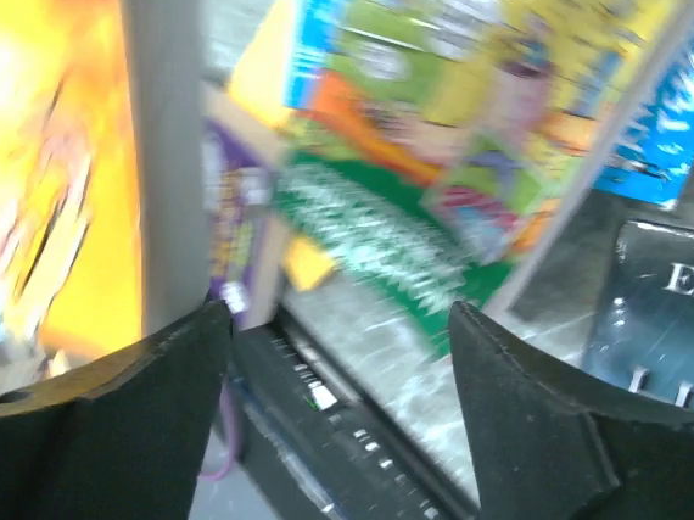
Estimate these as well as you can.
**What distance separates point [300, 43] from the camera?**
248 millimetres

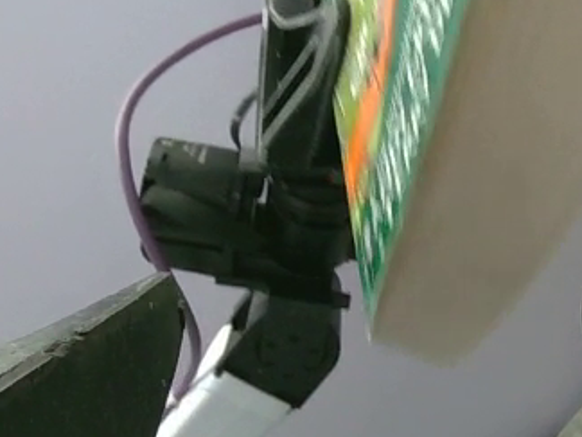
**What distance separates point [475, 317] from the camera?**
148 millimetres

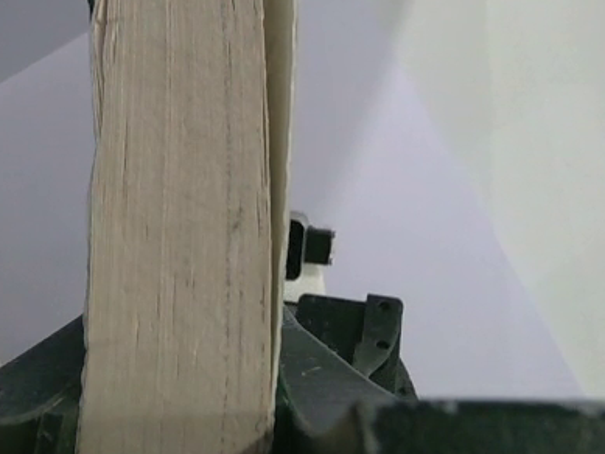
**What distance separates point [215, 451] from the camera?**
75 millimetres

